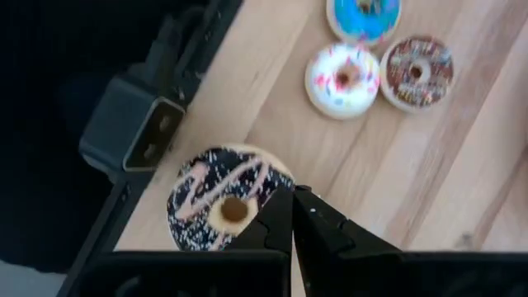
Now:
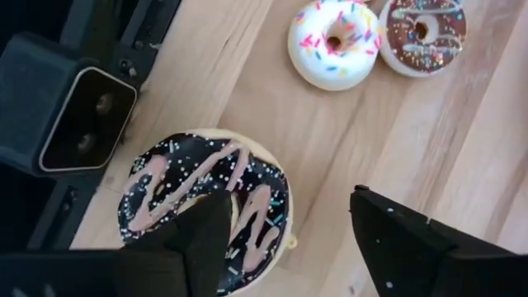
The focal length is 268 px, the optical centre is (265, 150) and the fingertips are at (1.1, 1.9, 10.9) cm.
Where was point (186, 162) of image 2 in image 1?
[220, 169]
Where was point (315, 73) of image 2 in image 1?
[326, 104]
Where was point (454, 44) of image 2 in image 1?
[442, 86]
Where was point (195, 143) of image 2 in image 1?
[228, 154]
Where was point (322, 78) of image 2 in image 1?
[331, 109]
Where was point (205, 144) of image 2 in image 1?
[236, 156]
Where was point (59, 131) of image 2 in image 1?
[137, 142]
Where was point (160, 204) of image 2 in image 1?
[199, 200]
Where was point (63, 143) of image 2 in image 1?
[137, 151]
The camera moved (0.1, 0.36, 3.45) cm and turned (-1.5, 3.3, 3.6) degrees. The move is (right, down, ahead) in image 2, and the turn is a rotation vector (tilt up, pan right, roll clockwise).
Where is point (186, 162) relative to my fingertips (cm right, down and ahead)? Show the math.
In image 1: (220, 169)
Lens distortion: small
Without the rotation = (220, 169) rotated by (1.5, -3.3, -3.6) degrees = (205, 165)
Shift in x = 205 - 186 = 19 px
Pixels from centre = 205 - 265 = -60 px
Depth = (focal length * move right - pixels from centre * move ahead) / shift = (268 * 0.1 - (-60) * 3.45) / 19 = (26.8 - (-207)) / 19 = 233.8 / 19 = 12.3 cm
Right of the camera = (x - centre x) * depth / focal length = (186 - 265) * 12.3 / 268 = -3.6 cm
Down from the camera = (y - centre y) * depth / focal length = (162 - 150) * 12.3 / 268 = 0.6 cm
From the fingertips = (right, down, depth) - fingertips = (-3.6, 0.6, 12.3) - (1.1, 1.9, 10.9) = (-4.7, -1.3, 1.4) cm
Between the fingers? no
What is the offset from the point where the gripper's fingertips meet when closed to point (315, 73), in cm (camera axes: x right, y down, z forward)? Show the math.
In image 1: (326, 104)
Lens distortion: small
Without the rotation = (326, 104) rotated by (1.5, -3.3, -3.6) degrees = (307, 94)
Shift in y = 94 - 73 = 21 px
Pixels from centre = 94 - 150 = -56 px
Depth = (focal length * move down - pixels from centre * move ahead) / shift = (268 * 0.36 - (-56) * 3.45) / 21 = (96.48 - (-193.2)) / 21 = 289.68 / 21 = 13.8 cm
Right of the camera = (x - centre x) * depth / focal length = (315 - 265) * 13.8 / 268 = 2.6 cm
Down from the camera = (y - centre y) * depth / focal length = (73 - 150) * 13.8 / 268 = -4.0 cm
From the fingertips = (right, down, depth) - fingertips = (2.6, -4.0, 13.8) - (1.1, 1.9, 10.9) = (1.5, -5.9, 2.9) cm
Between the fingers? no
